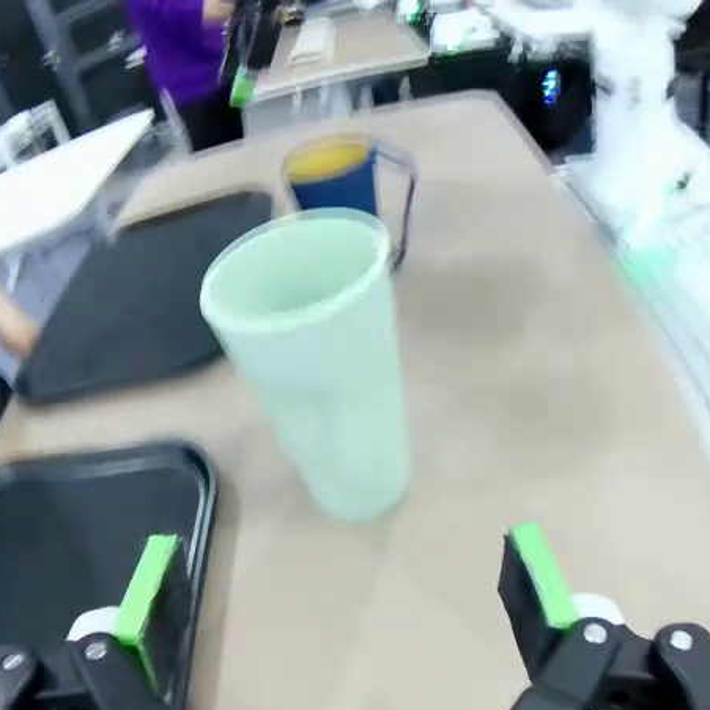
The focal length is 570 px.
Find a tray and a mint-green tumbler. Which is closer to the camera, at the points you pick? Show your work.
Tray: at (43, 542), depth ≈ 37.3 cm
Mint-green tumbler: at (334, 417), depth ≈ 27.4 cm
Comparison: 27.4 < 37.3
Closer: mint-green tumbler
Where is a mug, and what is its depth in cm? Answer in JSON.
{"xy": [343, 181], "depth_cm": 42.5}
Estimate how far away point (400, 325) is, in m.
0.456
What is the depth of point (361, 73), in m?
1.552
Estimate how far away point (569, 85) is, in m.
2.138
